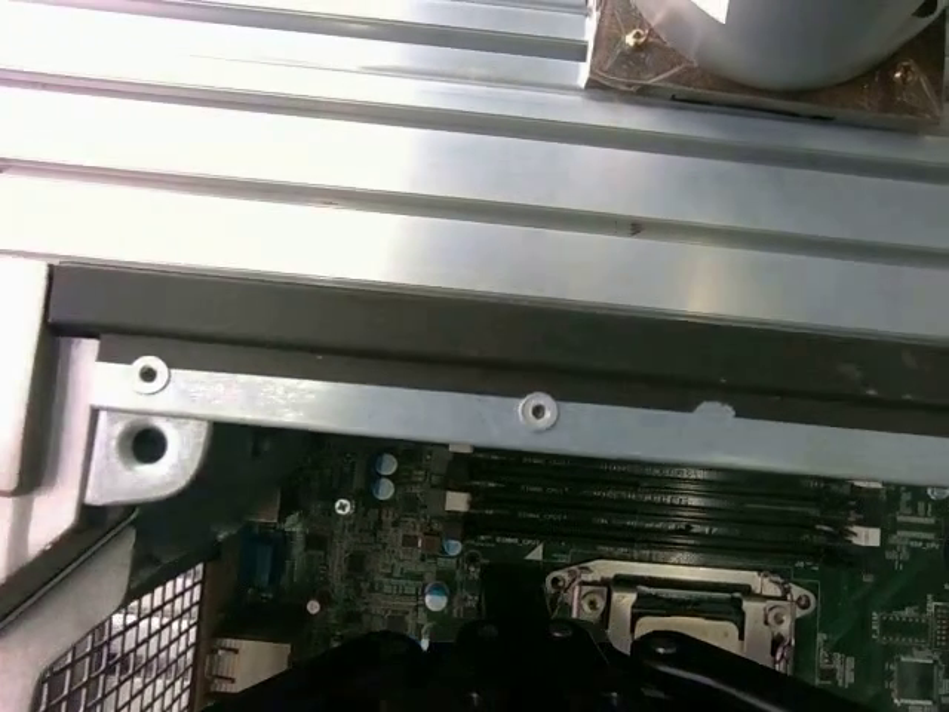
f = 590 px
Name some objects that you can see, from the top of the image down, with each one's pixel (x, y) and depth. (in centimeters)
1. silver metal cylinder: [780, 45]; 23.3 cm
2. green computer motherboard: [375, 534]; 21.9 cm

